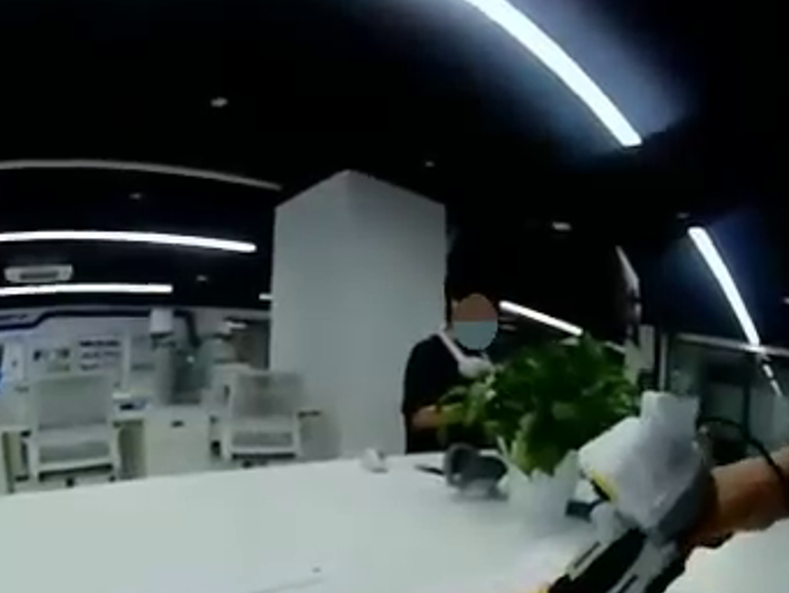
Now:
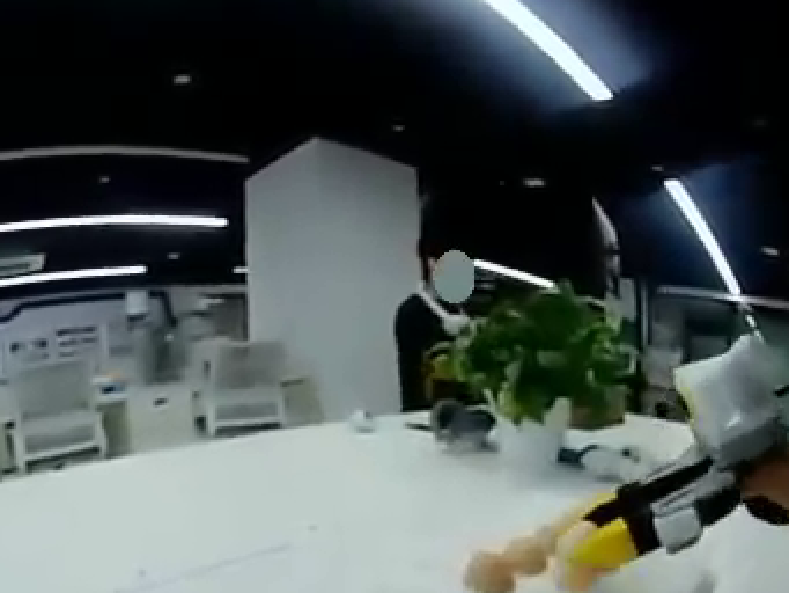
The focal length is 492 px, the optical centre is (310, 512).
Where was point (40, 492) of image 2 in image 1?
[51, 506]
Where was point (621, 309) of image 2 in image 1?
[639, 357]
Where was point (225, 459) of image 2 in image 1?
[237, 489]
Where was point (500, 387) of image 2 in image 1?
[514, 436]
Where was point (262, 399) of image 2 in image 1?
[278, 429]
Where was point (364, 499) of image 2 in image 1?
[370, 542]
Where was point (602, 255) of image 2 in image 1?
[624, 303]
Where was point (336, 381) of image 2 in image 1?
[352, 416]
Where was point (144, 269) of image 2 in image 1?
[170, 289]
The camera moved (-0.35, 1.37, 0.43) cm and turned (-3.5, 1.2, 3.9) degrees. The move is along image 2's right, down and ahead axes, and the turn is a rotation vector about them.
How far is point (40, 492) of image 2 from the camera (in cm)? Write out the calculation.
Match in image 1: (51, 506)
Lens distortion: too large to triangulate
Depth ≈ 78.1 cm
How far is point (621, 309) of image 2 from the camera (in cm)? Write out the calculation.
Match in image 1: (639, 357)
Lens distortion: too large to triangulate
Depth ≈ 163.7 cm
